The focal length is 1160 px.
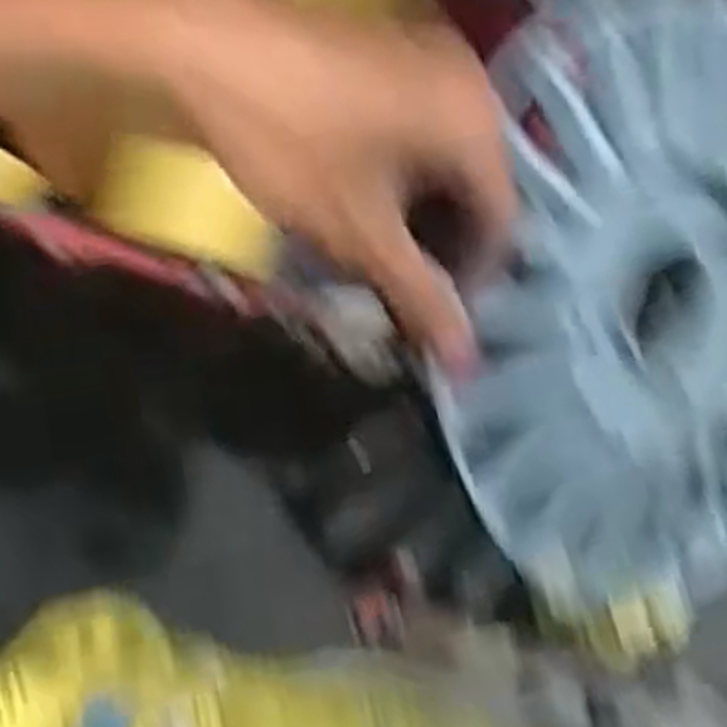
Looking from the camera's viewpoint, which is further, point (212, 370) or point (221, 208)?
point (212, 370)

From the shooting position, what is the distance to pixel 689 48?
593 mm

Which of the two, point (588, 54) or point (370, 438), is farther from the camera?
point (370, 438)

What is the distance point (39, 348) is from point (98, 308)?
0.144ft

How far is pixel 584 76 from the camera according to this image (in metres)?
0.555

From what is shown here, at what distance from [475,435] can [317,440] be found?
0.581ft

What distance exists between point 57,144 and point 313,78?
444 millimetres

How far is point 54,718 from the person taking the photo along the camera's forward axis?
0.982 feet

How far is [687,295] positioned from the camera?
2.055 feet

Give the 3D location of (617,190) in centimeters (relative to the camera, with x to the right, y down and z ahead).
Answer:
(13.0, -8.8, 58.8)

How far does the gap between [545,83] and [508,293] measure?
101 millimetres

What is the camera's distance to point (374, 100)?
0.324m

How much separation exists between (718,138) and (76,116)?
37.9 cm

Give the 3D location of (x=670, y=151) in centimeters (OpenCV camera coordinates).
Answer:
(16.2, -11.2, 60.5)

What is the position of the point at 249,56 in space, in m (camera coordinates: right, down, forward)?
(-0.031, -0.083, 0.308)

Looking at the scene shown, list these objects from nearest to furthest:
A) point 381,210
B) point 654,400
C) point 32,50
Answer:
1. point 32,50
2. point 381,210
3. point 654,400

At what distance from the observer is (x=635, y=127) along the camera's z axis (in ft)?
1.911

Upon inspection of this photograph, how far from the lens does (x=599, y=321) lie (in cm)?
59.2

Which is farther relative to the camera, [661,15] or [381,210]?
[661,15]

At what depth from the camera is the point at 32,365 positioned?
27.31 inches

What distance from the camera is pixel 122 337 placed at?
0.692 m

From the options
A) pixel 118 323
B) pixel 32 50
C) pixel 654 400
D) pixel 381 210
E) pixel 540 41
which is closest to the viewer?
pixel 32 50

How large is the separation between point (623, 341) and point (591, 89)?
0.434ft
